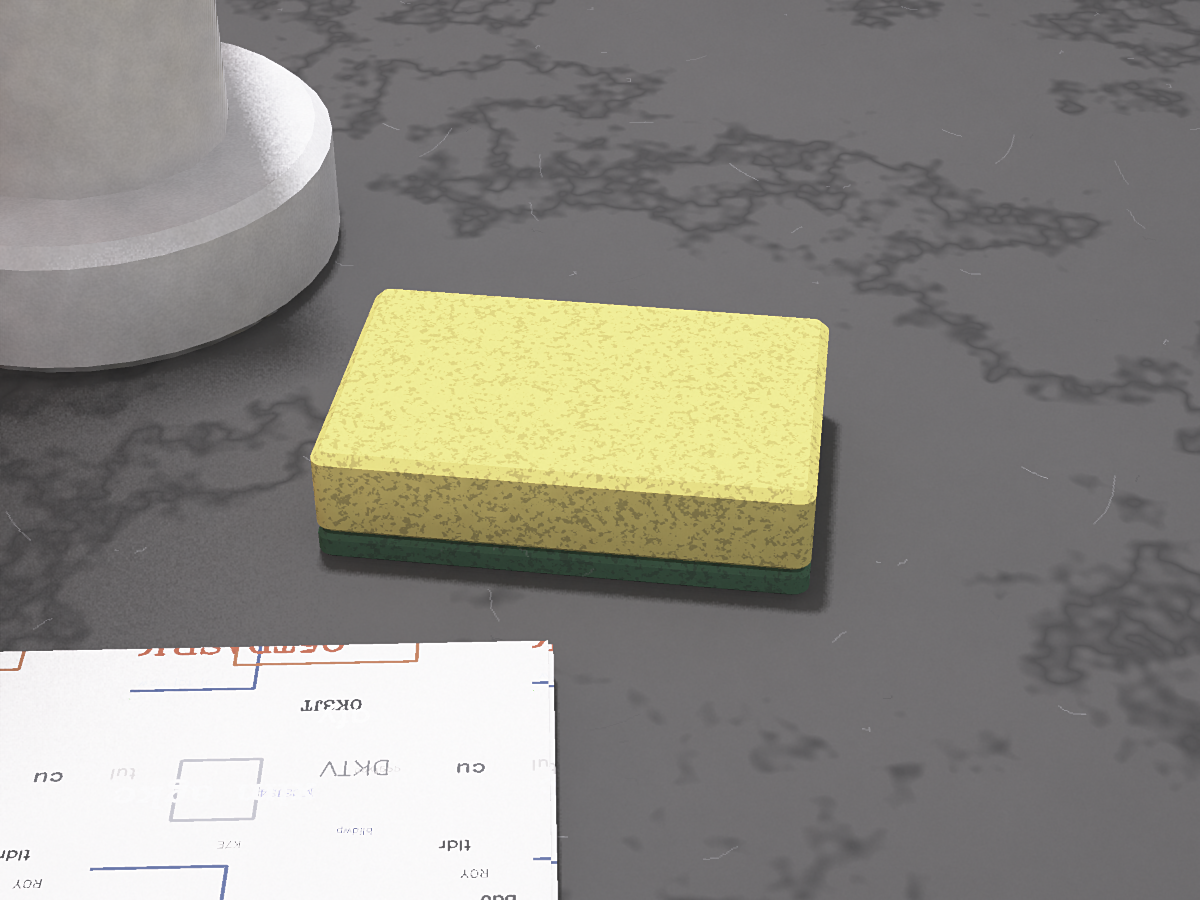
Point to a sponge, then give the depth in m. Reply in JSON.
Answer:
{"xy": [577, 441], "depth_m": 0.421}

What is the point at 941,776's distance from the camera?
15.00 inches

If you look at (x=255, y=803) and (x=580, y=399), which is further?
(x=580, y=399)

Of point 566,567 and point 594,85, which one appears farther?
point 594,85

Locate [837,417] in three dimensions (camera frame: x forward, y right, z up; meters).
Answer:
(0.474, 0.055, 0.008)

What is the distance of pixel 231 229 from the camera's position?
481 millimetres

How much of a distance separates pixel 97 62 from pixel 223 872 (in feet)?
0.679

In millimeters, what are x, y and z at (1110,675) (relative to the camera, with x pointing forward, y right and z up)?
(403, 101, -45)

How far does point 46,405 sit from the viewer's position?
1.567ft

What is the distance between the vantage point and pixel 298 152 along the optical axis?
505mm

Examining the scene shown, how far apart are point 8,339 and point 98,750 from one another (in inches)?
5.60

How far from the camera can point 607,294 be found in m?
0.517

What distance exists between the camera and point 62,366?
0.483 metres

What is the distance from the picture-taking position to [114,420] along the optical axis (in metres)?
0.473

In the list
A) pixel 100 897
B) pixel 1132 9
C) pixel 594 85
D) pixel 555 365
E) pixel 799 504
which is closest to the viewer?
pixel 100 897

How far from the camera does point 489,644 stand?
396 mm

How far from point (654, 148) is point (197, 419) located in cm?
17.2

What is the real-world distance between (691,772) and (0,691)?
0.433ft
